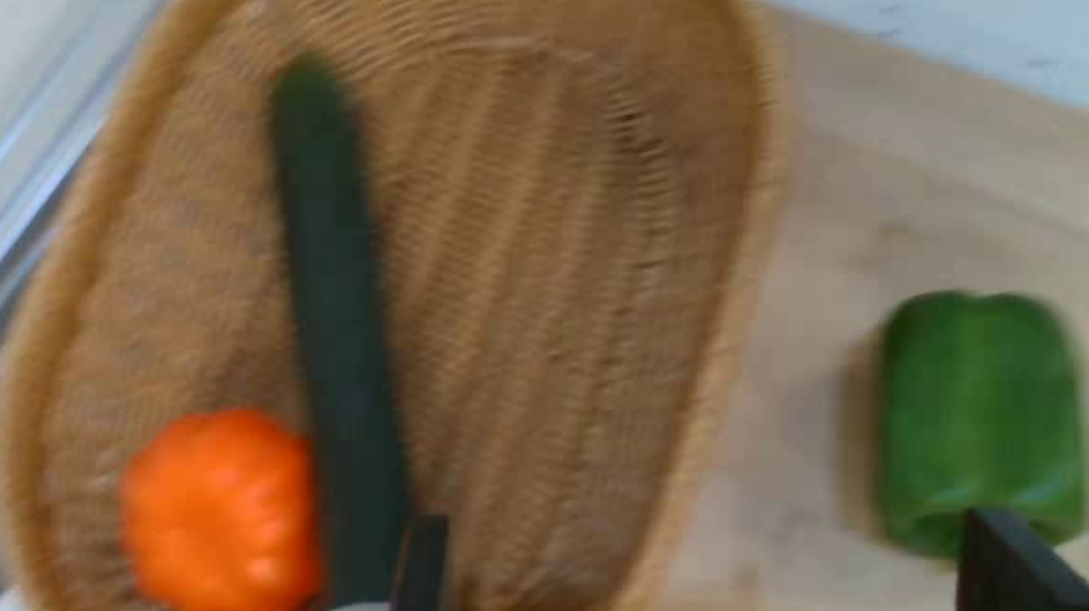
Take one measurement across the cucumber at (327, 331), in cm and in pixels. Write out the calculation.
Actual span ≈ 3.4 cm
Edges: (297, 335), (383, 325)
Span in pixels = √((383 − 297)² + (335 − 325)²) = 87 px
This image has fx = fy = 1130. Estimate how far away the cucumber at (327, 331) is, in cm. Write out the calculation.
Depth = focal length × actual span / span in pixels = 1130 × 3.4 / 87 = 44.2 cm
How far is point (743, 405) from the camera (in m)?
0.43
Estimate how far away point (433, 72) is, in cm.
50.7
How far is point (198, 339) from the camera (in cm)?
48.7
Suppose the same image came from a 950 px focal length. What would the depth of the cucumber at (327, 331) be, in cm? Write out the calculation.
Depth = focal length × actual span / span in pixels = 950 × 3.4 / 87 = 37.1 cm
